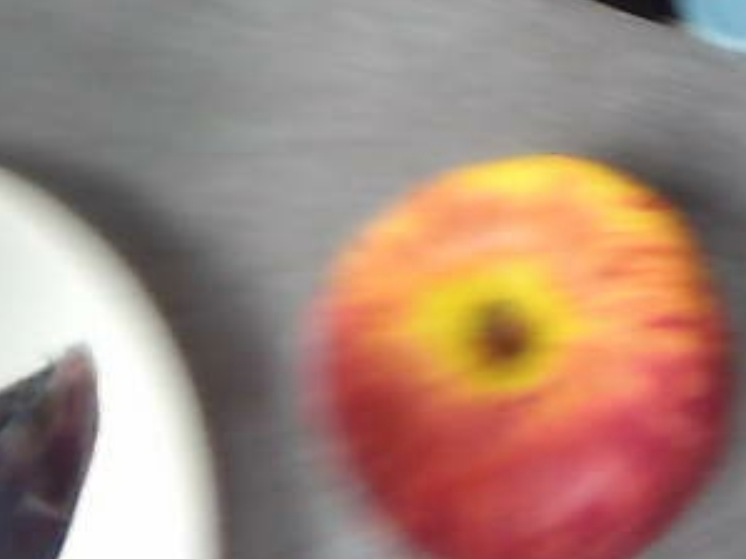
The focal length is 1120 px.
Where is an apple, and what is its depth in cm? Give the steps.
Position in the image: (525, 378)
Opposite edges: (347, 461), (711, 279)
Size in pixels = √((711 − 347)² + (461 − 279)²) = 407 px
Actual size ≈ 6.3 cm
Distance from the camera = focal length × actual size ÷ size in pixels = 1120 × 6.3 ÷ 407 = 17.3 cm
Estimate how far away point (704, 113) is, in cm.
24.8
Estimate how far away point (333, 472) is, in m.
0.23
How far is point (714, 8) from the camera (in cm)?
20.6
